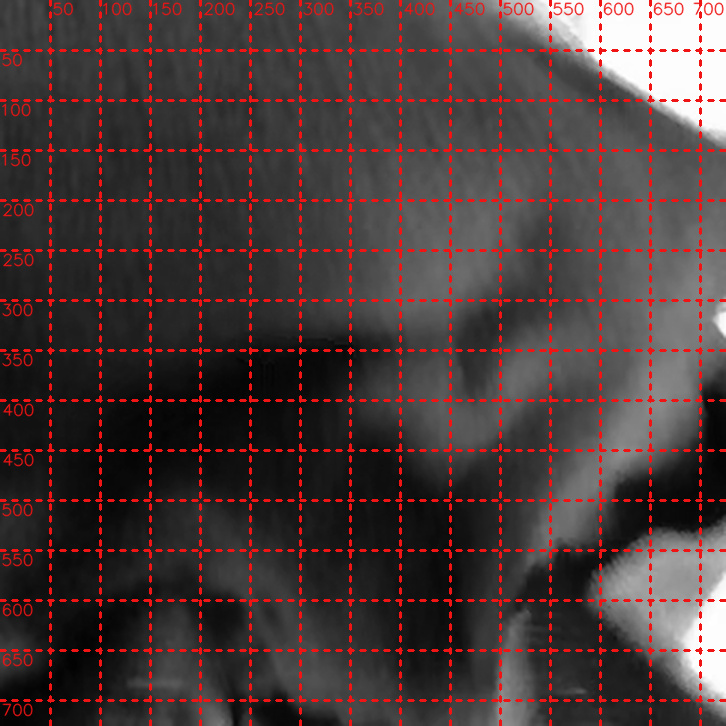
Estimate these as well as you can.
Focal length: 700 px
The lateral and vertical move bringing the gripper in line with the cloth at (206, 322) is 2 centimeters left and 4 centimeters up.
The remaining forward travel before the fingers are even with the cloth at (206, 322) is 1 centimeter.
